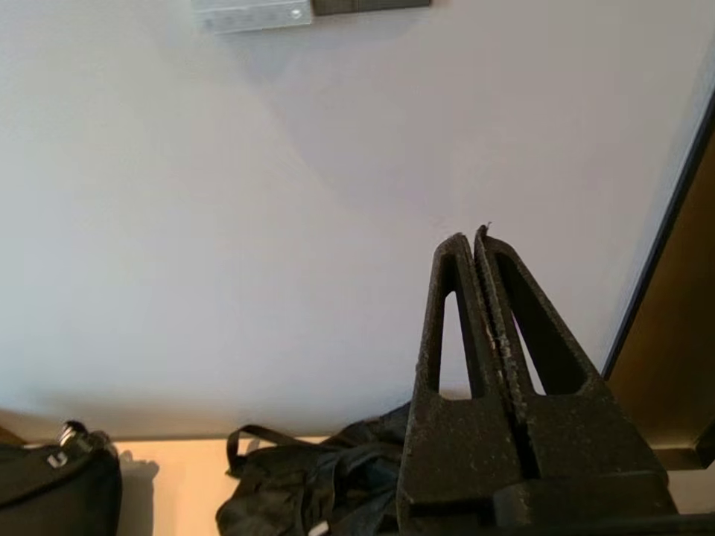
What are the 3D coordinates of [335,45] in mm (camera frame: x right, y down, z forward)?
(-17, -183, 398)

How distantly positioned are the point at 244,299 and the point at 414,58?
0.387 metres

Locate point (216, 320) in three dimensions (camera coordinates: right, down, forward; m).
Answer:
(-0.193, 0.073, 0.690)

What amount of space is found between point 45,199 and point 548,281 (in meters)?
0.581

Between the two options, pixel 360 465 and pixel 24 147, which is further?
pixel 360 465

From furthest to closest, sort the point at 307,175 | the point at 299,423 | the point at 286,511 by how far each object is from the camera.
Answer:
the point at 299,423
the point at 286,511
the point at 307,175

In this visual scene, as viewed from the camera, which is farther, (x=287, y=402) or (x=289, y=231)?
(x=287, y=402)

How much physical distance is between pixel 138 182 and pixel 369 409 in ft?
1.740

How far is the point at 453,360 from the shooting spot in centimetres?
69.5

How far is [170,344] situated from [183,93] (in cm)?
41.7

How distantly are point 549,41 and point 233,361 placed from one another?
0.615 m

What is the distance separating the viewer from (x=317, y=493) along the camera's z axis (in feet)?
2.508

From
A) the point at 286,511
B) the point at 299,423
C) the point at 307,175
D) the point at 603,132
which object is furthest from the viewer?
the point at 299,423

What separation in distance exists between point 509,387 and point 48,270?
694 mm

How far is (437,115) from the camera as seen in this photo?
43.2cm

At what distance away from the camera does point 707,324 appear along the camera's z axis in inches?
25.05

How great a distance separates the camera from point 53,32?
422 mm

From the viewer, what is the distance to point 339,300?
25.15 inches

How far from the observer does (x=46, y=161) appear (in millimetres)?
520

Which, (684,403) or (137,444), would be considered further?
(137,444)

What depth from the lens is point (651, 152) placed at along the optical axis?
43.5cm

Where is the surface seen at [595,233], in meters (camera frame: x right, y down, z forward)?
(0.268, -0.039, 0.514)

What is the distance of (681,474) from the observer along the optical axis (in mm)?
1031
